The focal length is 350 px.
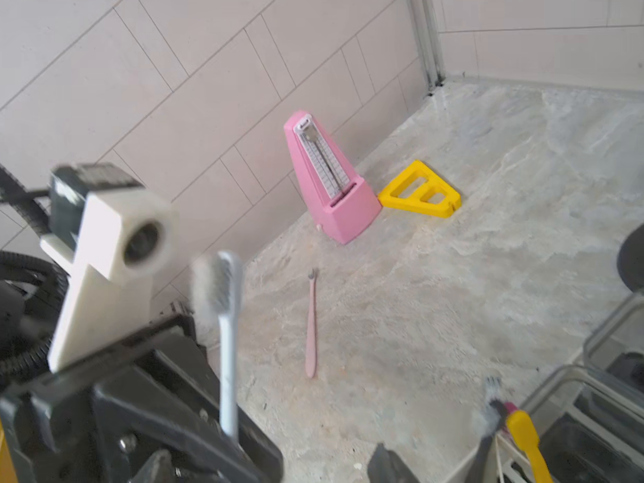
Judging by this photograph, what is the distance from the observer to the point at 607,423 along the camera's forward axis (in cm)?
32.8

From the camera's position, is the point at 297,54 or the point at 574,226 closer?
the point at 574,226

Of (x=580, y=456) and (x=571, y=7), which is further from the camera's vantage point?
(x=571, y=7)

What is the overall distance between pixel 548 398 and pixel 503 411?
0.339 feet

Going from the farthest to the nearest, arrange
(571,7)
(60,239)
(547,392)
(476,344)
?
(571,7), (476,344), (547,392), (60,239)

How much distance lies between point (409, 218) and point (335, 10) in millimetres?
392

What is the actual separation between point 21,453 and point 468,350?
1.403 feet

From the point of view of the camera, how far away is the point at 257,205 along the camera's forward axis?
2.485ft

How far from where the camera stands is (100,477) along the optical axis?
0.16 m

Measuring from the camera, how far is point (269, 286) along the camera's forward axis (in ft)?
2.12

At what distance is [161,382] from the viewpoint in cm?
16.8

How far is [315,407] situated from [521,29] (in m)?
0.62

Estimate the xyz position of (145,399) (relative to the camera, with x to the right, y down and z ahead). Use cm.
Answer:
(-7.9, 6.6, 14.3)

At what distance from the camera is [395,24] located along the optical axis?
75.9 cm

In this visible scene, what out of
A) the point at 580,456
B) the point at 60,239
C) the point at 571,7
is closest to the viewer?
the point at 60,239

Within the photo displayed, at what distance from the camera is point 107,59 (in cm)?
52.7

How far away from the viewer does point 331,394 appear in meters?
0.46

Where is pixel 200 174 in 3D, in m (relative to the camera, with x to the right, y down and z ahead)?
(-0.243, -0.122, 0.670)

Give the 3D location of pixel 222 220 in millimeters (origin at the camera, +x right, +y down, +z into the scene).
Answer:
(-217, -40, 730)

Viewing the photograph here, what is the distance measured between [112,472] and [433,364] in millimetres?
372

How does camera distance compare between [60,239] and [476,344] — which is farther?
[476,344]

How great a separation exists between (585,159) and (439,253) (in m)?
0.22

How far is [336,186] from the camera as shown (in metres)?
0.59
